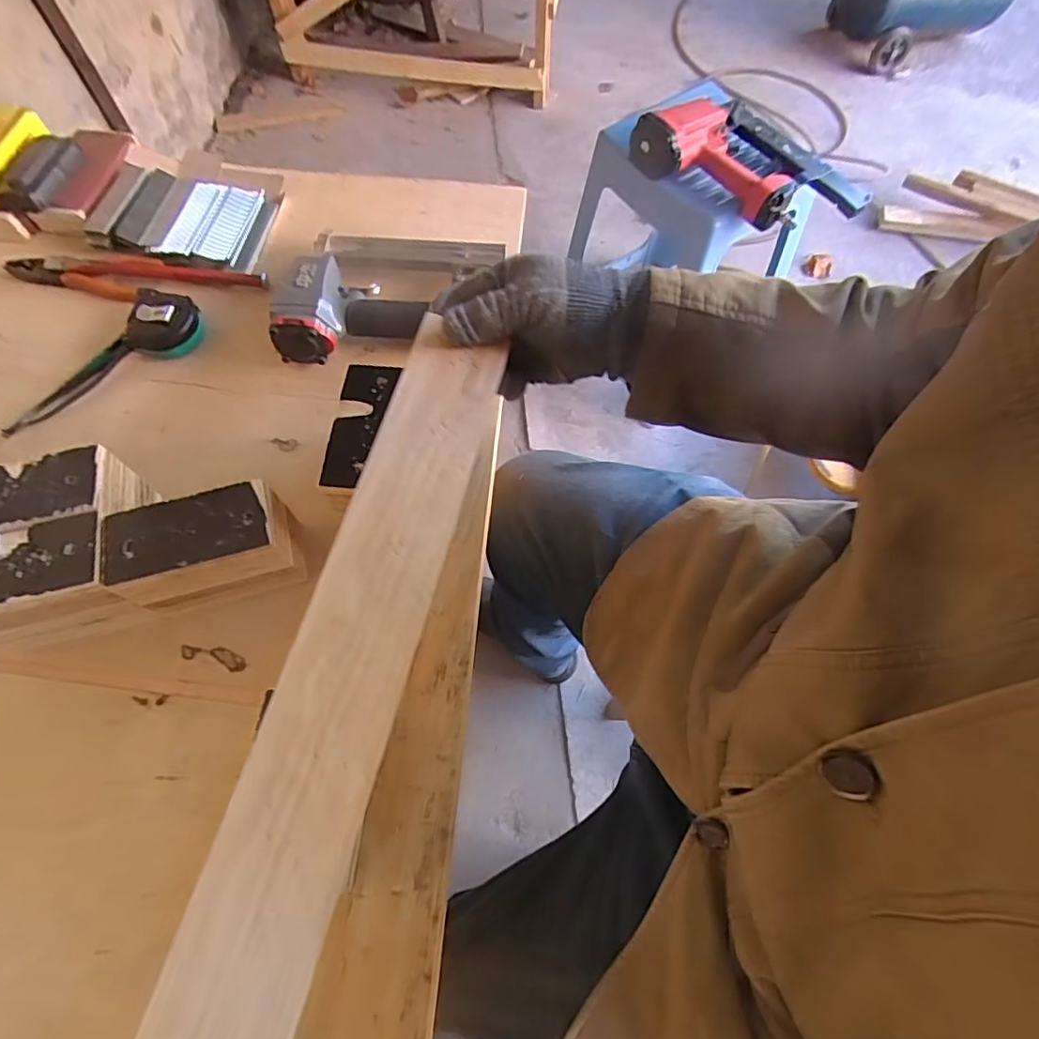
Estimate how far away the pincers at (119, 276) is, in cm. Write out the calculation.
Endpoints: (12, 278), (267, 279)
Actual size ≈ 27.6 cm
Apparent size = sqrt((267 - 12)^2 + (279 - 278)^2) = 255 px
Focal length ≈ 570 px
Depth = focal length * actual size / apparent size = 570 * 27.6 / 255 = 61.7 cm
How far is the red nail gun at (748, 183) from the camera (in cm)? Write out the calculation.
Endpoints: (643, 113), (857, 215)
Actual size ≈ 37.9 cm
Apparent size = sqrt((857 - 643)^2 + (215 - 113)^2) = 237 px
Depth = focal length * actual size / apparent size = 570 * 37.9 / 237 = 91.2 cm
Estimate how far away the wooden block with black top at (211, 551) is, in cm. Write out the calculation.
Endpoints: (100, 570), (288, 520)
Actual size ≈ 15.6 cm
Apparent size = sqrt((288 - 100)^2 + (570 - 520)^2) = 195 px
Depth = focal length * actual size / apparent size = 570 * 15.6 / 195 = 45.6 cm
